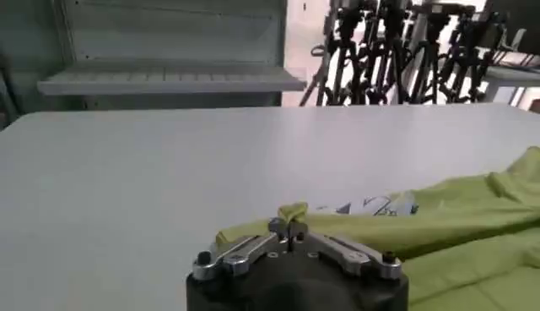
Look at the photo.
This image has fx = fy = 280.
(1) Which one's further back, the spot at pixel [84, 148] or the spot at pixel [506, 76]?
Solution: the spot at pixel [506, 76]
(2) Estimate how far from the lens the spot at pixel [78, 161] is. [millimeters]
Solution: roughly 349 mm
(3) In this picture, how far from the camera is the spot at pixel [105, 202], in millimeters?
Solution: roughly 288 mm
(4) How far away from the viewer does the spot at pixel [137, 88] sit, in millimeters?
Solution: roughly 916 mm
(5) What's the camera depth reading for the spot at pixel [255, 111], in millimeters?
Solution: roughly 568 mm
